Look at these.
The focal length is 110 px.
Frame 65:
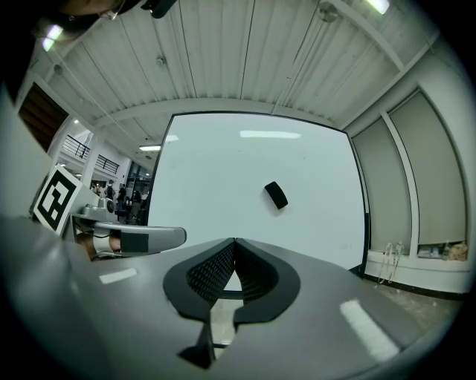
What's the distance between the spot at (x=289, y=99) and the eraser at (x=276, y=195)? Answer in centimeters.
about 172.9 cm

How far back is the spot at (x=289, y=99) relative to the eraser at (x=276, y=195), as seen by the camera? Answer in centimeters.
about 89.5 cm

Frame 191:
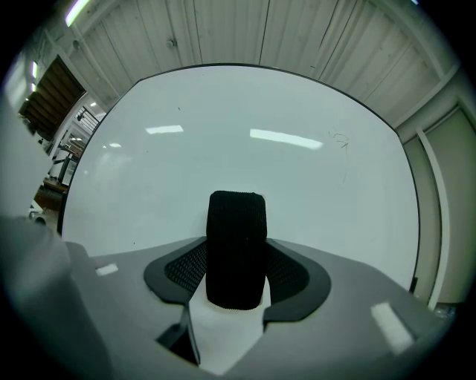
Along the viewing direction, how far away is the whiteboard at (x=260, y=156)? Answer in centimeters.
about 13.8 cm

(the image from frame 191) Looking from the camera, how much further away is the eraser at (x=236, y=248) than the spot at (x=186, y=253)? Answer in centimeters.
about 2.5 cm

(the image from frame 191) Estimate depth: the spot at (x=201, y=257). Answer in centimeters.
about 8.1 cm

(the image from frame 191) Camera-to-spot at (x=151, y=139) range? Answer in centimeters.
about 15.2 cm

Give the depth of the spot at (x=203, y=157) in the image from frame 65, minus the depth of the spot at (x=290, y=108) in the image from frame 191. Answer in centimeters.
29.8 cm

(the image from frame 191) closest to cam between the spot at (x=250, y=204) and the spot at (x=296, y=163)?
the spot at (x=250, y=204)

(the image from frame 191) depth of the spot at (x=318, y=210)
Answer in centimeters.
about 11.8 cm

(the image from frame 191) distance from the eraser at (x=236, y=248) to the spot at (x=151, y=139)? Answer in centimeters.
about 20.6 cm

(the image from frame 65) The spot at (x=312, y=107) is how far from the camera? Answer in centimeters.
about 135.8 cm

